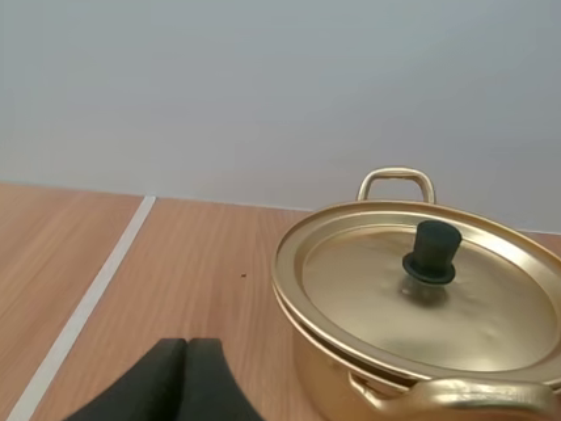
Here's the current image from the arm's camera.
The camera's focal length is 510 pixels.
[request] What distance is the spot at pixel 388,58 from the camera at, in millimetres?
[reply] 422
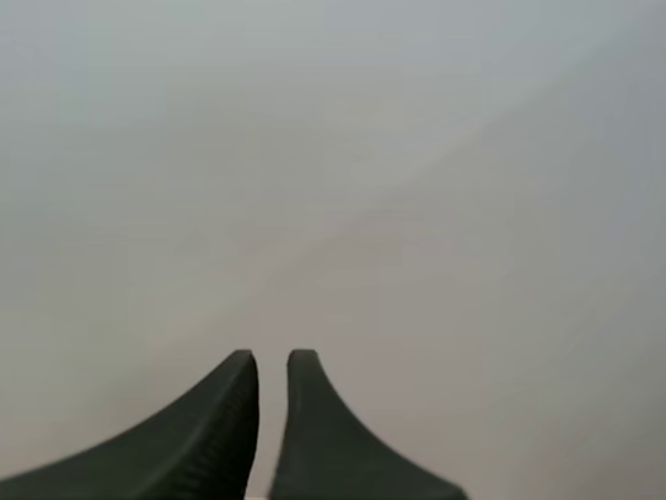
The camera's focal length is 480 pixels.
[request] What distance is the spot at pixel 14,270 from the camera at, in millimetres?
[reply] 371
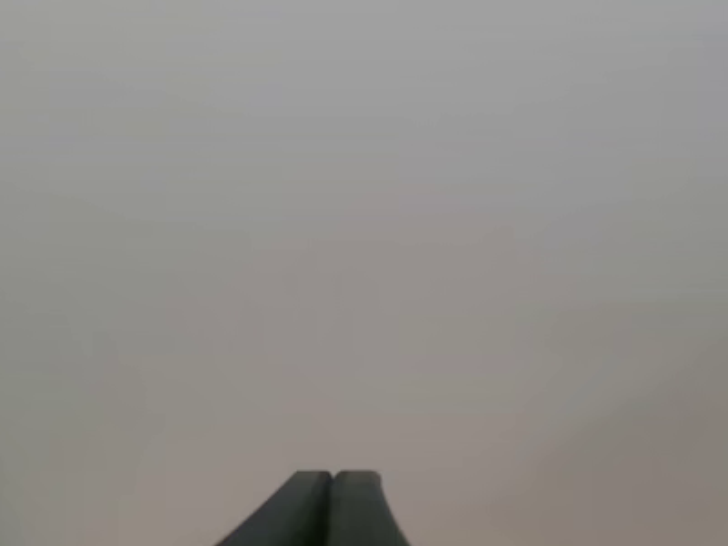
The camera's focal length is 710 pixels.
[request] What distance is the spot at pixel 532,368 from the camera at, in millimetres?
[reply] 479
